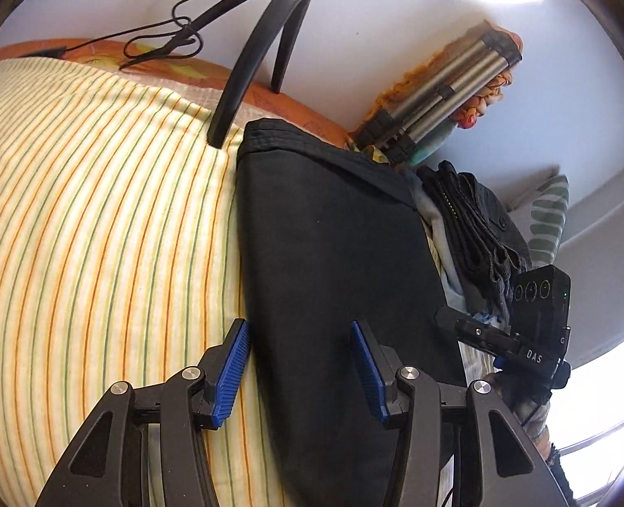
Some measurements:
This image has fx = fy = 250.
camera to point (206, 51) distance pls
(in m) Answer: 0.188 metres
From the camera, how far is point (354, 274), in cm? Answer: 14.8 centimetres
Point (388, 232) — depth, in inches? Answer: 7.2 inches
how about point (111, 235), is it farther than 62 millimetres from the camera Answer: yes
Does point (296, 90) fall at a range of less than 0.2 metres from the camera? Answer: no
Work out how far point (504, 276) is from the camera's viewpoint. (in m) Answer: 0.230 metres
